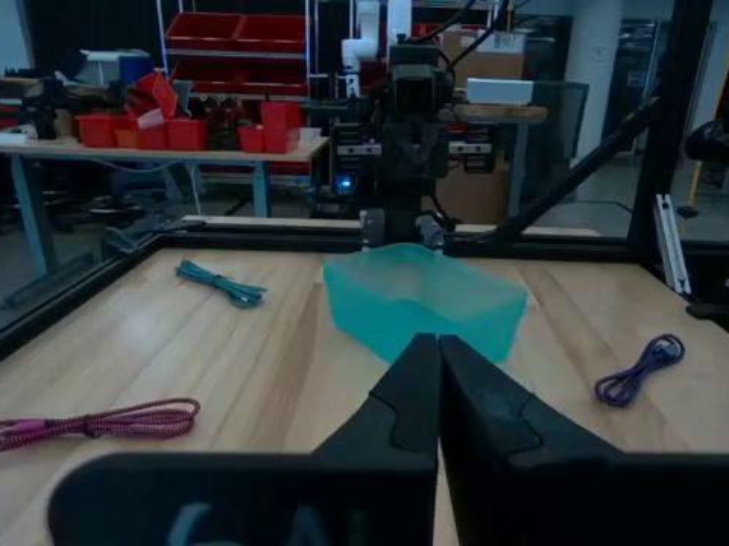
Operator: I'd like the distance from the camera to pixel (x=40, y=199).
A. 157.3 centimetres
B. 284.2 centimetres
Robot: B
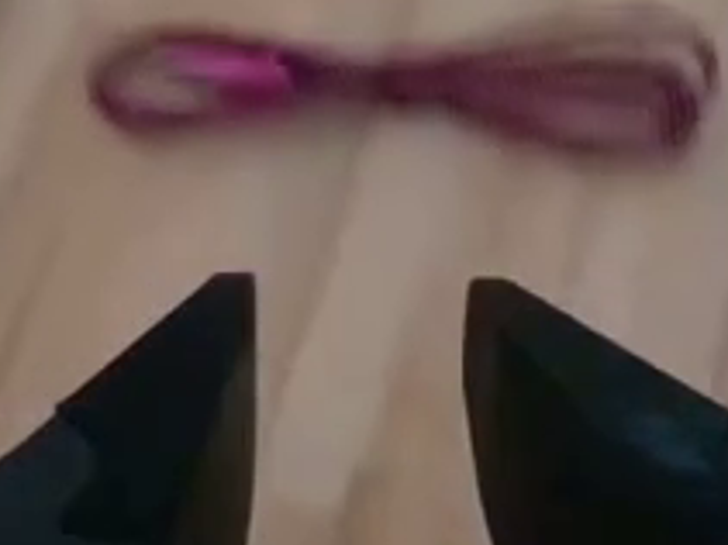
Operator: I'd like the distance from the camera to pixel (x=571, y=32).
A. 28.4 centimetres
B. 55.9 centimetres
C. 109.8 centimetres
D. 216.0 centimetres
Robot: A
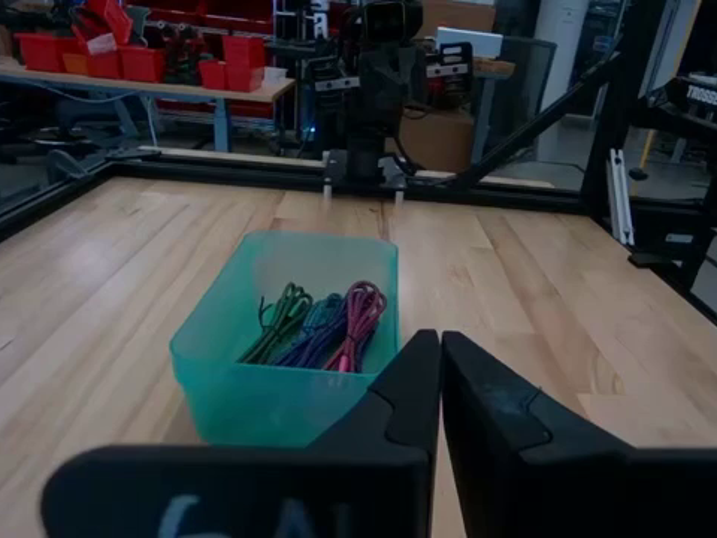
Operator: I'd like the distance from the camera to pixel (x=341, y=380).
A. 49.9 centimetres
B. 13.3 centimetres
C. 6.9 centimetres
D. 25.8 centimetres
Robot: D
